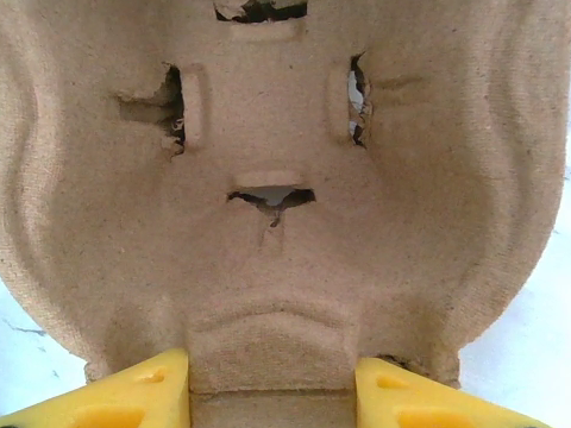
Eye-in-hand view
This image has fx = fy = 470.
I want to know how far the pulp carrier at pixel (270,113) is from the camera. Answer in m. ~0.120m
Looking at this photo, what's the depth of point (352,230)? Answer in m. ~0.107m
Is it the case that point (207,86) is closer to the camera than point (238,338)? no
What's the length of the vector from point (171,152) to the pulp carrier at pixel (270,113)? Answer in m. ~0.027m
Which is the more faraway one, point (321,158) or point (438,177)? point (321,158)
